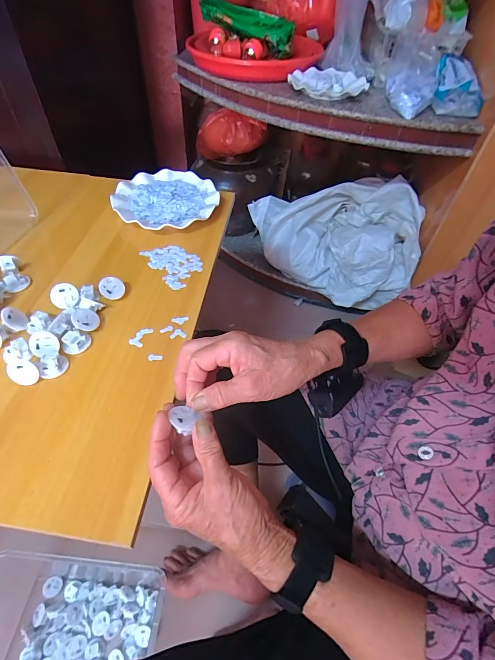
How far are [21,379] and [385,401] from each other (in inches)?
17.39

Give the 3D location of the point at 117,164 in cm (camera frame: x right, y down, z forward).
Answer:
(-43.1, -54.8, 113.1)

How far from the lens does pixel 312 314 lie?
1.178 meters

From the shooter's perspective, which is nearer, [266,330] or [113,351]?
[113,351]

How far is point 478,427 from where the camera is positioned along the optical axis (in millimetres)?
304

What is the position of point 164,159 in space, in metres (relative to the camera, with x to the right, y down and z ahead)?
(-0.292, -0.605, 1.212)

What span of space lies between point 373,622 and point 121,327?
390 millimetres

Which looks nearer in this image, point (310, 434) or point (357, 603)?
point (357, 603)

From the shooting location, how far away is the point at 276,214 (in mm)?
1075

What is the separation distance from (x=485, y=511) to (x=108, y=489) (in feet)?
1.056

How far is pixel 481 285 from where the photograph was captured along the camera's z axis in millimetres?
339

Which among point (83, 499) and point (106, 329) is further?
point (106, 329)

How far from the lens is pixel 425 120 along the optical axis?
0.729 metres

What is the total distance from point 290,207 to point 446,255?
0.456 m

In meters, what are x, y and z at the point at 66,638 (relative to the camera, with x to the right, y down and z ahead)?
(-0.315, 0.538, 0.610)

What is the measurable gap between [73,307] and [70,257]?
0.451ft

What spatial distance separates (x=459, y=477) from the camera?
11.77 inches

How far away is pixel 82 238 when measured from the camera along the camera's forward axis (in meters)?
0.570

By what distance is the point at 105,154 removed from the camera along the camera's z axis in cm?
110.1

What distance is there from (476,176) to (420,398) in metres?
0.686

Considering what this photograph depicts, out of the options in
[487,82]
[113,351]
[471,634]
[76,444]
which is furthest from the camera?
[487,82]

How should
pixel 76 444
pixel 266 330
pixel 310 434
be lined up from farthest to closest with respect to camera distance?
pixel 266 330 > pixel 310 434 > pixel 76 444

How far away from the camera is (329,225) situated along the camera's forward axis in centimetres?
108.4
